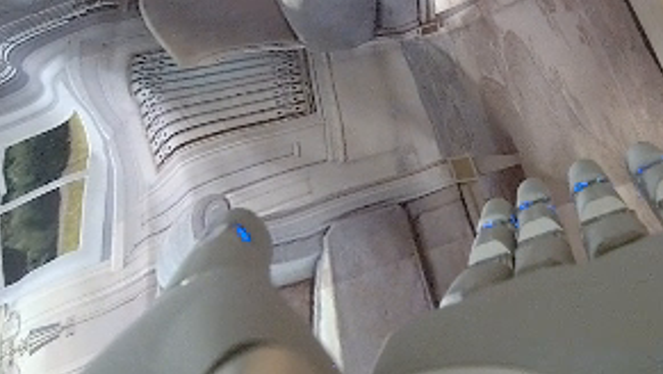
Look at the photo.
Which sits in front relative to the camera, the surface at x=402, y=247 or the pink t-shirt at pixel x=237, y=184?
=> Not found
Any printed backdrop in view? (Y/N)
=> Y
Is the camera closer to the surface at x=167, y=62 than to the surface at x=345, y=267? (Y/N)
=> N
